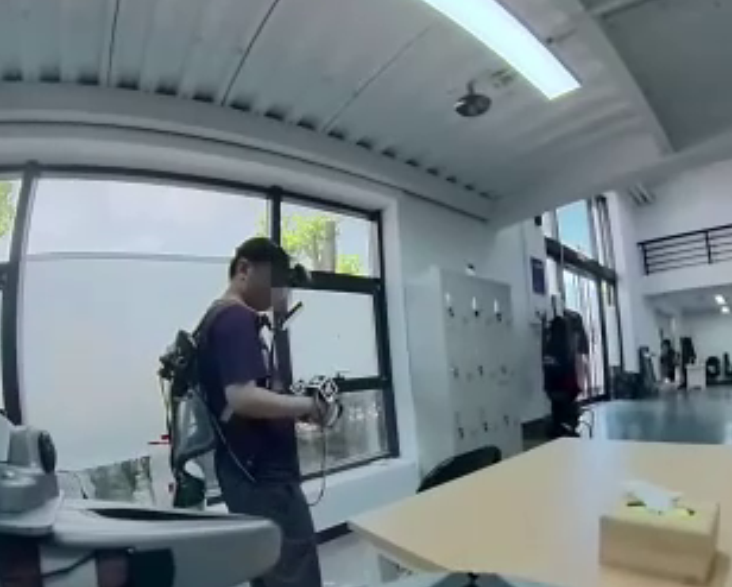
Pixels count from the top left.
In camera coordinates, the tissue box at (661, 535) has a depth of 0.9 feet.
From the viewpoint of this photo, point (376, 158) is 9.3 feet away.
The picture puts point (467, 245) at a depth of 10.9 feet.
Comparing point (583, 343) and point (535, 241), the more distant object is point (535, 241).
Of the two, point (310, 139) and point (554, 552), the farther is point (310, 139).
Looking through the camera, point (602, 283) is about 13.8 feet away.
